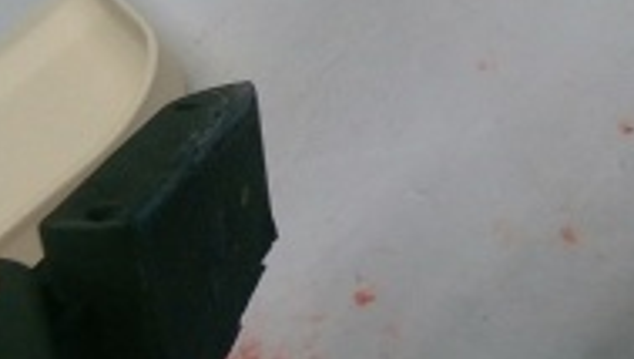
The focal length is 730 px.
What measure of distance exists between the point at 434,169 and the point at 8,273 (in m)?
0.105

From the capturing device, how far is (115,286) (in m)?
0.081

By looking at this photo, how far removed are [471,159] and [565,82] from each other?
0.030m

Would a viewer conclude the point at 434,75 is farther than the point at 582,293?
Yes

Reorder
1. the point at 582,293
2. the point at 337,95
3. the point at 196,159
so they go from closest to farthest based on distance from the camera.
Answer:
1. the point at 196,159
2. the point at 582,293
3. the point at 337,95

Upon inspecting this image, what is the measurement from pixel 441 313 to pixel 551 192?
1.40 inches

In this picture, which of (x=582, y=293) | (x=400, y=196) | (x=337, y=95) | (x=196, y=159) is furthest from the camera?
(x=337, y=95)

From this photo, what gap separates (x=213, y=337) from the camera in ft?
0.313

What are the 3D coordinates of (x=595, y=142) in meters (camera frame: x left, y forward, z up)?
(-0.062, 0.154, 0.008)

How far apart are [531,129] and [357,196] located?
4.4cm

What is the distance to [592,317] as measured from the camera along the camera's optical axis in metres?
0.134

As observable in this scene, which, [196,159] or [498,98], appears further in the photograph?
[498,98]

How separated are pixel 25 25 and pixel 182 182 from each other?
19.7 centimetres

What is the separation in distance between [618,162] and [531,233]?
25mm

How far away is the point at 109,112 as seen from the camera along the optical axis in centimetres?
22.4

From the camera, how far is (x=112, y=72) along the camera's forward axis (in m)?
0.232

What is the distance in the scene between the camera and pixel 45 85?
0.243 m

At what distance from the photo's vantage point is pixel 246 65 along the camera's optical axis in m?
0.215

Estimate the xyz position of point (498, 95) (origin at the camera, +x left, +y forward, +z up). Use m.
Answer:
(-0.044, 0.172, 0.020)

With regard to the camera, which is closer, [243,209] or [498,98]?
[243,209]

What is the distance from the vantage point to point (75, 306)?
0.082 metres

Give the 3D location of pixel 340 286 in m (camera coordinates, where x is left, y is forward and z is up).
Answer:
(-0.006, 0.162, -0.024)

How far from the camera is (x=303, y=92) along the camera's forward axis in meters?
0.200
